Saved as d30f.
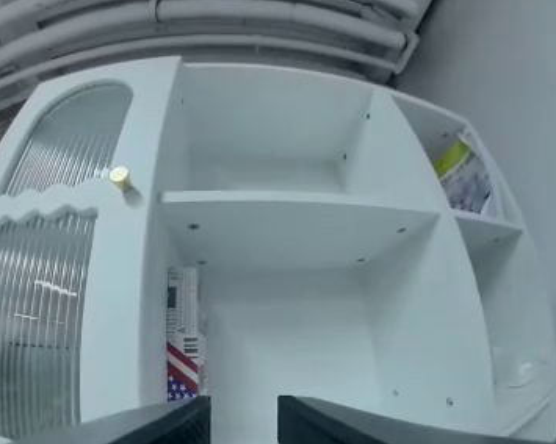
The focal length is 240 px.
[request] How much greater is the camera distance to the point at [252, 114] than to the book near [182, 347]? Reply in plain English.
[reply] 11.4 inches farther.
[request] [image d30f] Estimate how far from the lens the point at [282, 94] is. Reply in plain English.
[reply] The point at [282, 94] sits about 19.2 inches away.
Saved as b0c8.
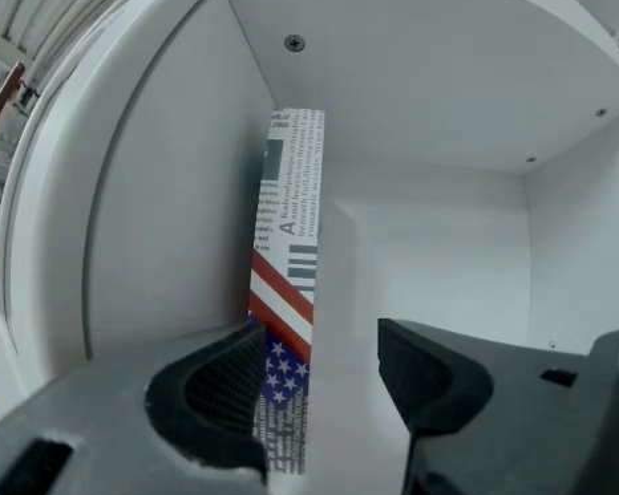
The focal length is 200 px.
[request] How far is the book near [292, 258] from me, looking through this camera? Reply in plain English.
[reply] Somewhere near 4.3 inches.
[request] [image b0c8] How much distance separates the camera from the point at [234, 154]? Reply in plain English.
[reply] The point at [234, 154] sits about 4.7 inches away.
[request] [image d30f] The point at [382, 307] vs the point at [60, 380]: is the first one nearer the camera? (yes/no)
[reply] no
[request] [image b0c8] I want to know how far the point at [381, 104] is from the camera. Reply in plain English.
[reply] The depth is 5.8 inches.
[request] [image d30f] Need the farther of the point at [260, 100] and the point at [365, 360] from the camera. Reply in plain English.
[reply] The point at [260, 100] is deeper.
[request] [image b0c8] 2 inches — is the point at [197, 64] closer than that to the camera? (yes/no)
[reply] no
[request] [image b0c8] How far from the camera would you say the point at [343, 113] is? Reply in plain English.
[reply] Its depth is about 6.6 inches.
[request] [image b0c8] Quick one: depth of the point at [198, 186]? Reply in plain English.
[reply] Around 3.7 inches.
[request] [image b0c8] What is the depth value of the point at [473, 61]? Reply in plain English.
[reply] 3.2 inches.
